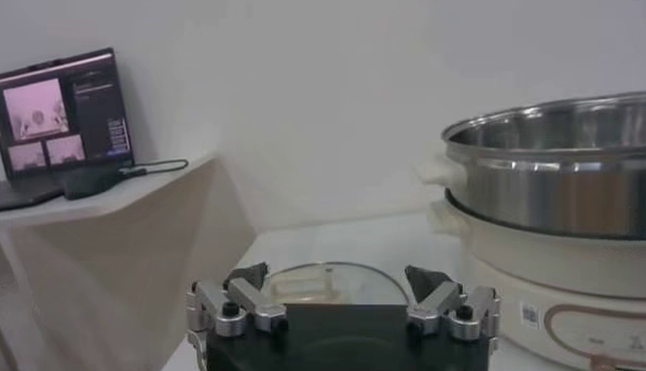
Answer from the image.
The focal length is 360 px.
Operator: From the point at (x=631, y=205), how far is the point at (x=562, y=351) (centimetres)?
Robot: 15.8 centimetres
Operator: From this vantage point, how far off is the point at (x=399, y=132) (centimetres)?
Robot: 74.2 centimetres
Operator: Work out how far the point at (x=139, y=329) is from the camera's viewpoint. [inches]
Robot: 38.6 inches
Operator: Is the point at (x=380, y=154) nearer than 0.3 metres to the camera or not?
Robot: no
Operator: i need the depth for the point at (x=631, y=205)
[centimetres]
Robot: 26.7 centimetres
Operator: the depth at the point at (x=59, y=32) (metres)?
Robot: 0.800 metres
